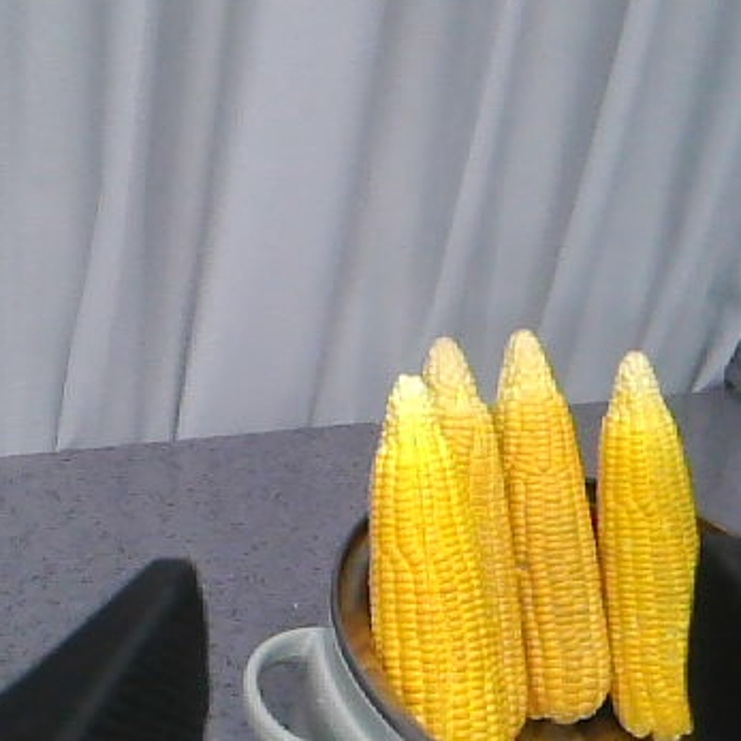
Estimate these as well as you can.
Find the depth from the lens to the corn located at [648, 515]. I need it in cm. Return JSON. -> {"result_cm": 49.1}
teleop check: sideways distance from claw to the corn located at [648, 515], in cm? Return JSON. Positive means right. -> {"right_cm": 10.0}
